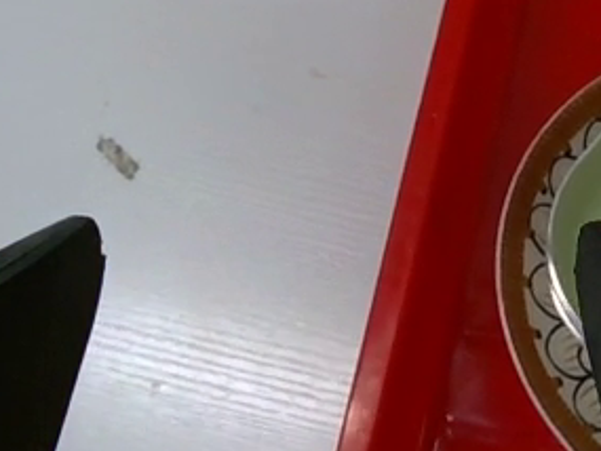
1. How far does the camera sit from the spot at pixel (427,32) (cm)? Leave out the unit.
41.9
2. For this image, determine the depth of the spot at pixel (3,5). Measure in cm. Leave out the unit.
49.1
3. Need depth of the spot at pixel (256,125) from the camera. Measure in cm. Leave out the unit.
42.9
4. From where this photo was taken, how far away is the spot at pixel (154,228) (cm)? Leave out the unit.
42.7
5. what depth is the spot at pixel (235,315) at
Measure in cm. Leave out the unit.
40.5
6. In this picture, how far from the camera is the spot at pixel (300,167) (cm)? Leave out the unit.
41.6
